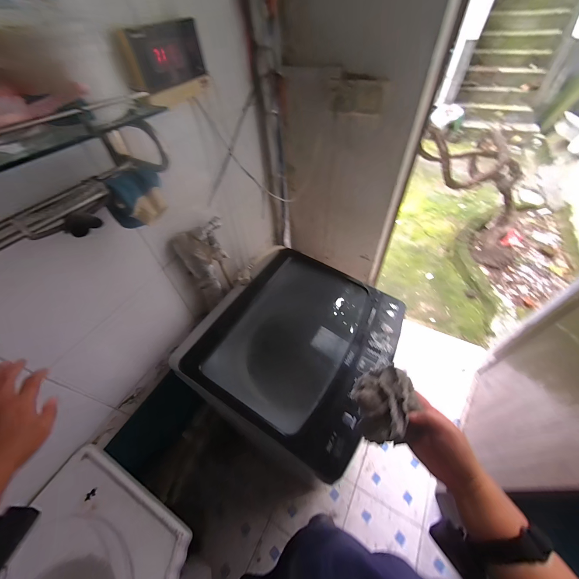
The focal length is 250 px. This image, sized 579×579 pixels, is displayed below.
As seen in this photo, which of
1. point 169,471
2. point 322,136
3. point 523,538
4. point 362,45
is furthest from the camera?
point 169,471

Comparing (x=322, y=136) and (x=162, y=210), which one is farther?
(x=322, y=136)

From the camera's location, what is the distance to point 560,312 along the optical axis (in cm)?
111.1

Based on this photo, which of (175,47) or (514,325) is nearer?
(175,47)

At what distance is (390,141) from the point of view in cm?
80.1

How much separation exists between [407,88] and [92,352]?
1120 millimetres

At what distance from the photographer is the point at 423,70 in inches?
26.08

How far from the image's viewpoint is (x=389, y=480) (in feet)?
4.128

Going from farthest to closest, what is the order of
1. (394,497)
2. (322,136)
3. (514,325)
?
1. (514,325)
2. (394,497)
3. (322,136)

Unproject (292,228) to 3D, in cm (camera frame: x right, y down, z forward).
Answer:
(1.7, -32.5, 130.5)

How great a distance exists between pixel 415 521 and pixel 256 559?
75.3 cm

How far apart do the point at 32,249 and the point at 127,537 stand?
0.651 m

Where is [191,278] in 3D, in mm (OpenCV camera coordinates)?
(-307, -35, 775)

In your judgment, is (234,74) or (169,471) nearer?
(234,74)

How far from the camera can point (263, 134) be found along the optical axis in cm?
85.4

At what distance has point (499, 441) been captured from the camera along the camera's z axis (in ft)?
3.494

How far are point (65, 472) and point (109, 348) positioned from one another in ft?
0.949

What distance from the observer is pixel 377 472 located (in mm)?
1277

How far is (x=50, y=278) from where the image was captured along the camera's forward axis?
1.793ft

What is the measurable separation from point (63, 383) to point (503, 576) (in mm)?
844

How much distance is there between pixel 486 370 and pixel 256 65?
1.993 metres

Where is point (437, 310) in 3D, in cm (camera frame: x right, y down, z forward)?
(123.2, 17.3, 205.7)

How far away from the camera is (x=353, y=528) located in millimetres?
1144
